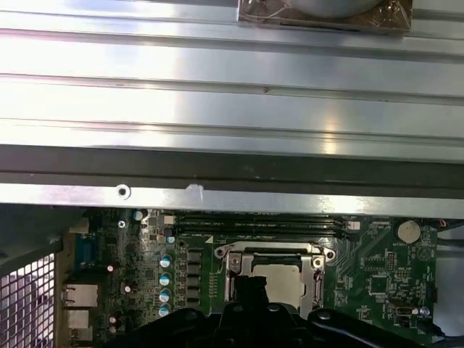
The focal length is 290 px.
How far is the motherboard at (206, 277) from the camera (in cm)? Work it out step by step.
Physical size ≈ 30.3 cm
Endpoints: (70, 277), (434, 277)
Apparent size = 434 - 70 = 364 px
Depth = focal length · physical size / apparent size = 290 · 30.3 / 364 = 24.1 cm
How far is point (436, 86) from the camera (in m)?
0.274
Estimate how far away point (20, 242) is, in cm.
14.8
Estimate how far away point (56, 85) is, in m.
0.258
